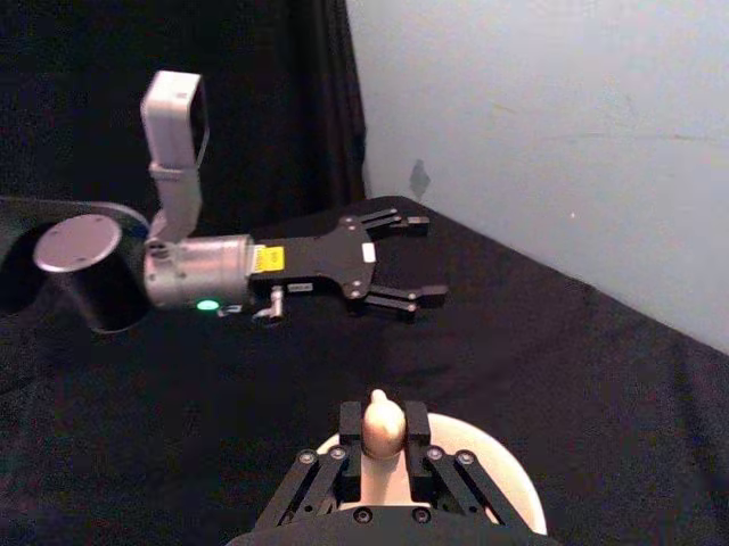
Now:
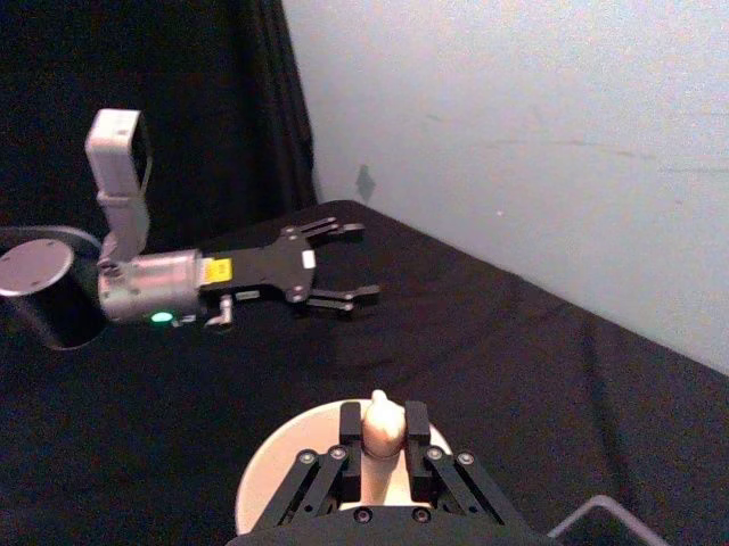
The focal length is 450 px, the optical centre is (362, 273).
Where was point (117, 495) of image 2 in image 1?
[152, 494]
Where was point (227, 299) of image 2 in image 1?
[278, 290]
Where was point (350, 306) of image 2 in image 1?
[413, 307]
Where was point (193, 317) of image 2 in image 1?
[239, 308]
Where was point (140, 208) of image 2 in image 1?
[194, 184]
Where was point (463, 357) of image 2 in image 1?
[530, 371]
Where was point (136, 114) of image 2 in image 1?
[196, 78]
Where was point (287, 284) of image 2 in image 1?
[344, 278]
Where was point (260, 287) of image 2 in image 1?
[314, 279]
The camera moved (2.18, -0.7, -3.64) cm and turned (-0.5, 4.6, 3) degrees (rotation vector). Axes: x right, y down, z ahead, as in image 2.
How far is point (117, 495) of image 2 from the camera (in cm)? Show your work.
Match in image 1: (152, 494)
Lens distortion: small
Corrected for the turn = (152, 494) rotated by (0.5, -4.6, -3) degrees = (120, 510)
Shift in y = 510 - 495 = 15 px
Pixels from centre = 510 - 273 = 237 px
Depth = (focal length × move down - pixels from centre × move ahead) / shift = (450 × (-0.7) - 237 × (-3.64)) / 15 = (-315 - (-862.68)) / 15 = 547.68 / 15 = 36.5 cm
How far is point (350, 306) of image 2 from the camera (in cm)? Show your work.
Match in image 1: (413, 307)
Lens distortion: small
Corrected for the turn = (413, 307) rotated by (0.5, -4.6, -3) degrees = (378, 301)
Shift in x = 378 - 350 = 28 px
Pixels from centre = 378 - 362 = 16 px
Depth = (focal length × move right - pixels from centre × move ahead) / shift = (450 × 2.18 - 16 × (-3.64)) / 28 = (981 - (-58.24)) / 28 = 1039.24 / 28 = 37.1 cm
